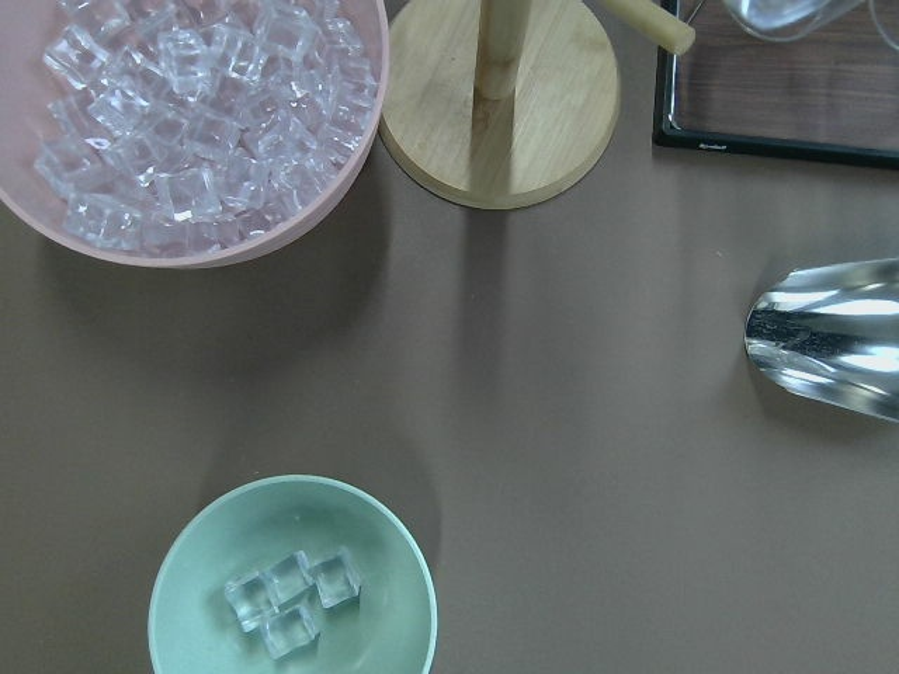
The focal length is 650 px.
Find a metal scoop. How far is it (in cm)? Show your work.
Pixel: (829, 339)
Opposite edges: (821, 267), (821, 402)
Apparent size = 402 - 267 = 135 px
Actual size ≈ 7.7 cm
Depth = focal length × actual size / apparent size = 650 × 7.7 / 135 = 37.1 cm
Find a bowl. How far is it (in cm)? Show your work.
Pixel: (211, 556)
Opposite edges: (158, 574), (430, 574)
Apparent size = 430 - 158 = 272 px
Actual size ≈ 13.0 cm
Depth = focal length × actual size / apparent size = 650 × 13.0 / 272 = 31.1 cm
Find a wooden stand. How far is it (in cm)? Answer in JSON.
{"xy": [500, 97], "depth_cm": 38.7}
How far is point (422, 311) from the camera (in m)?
0.386
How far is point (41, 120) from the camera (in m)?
0.334
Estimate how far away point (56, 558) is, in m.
0.363
